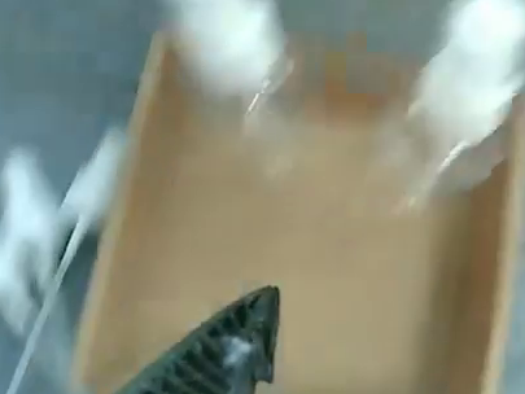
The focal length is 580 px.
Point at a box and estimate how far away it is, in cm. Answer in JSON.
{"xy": [396, 294], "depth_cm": 25.6}
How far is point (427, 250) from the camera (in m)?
0.260
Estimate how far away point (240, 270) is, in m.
0.254
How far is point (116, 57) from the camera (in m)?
0.269
